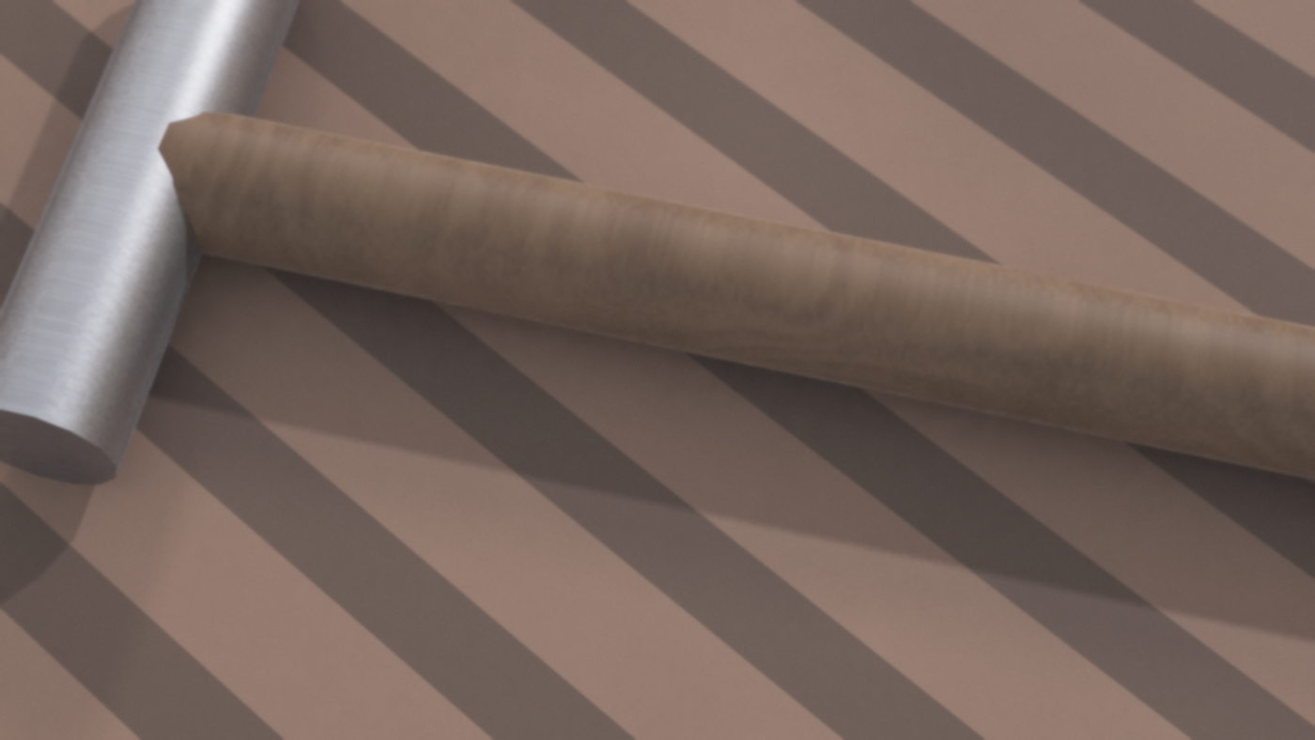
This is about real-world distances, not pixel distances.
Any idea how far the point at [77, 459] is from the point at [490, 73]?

0.107 m

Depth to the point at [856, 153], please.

0.359 m

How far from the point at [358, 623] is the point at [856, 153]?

0.126 m

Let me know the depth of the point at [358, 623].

0.315 m

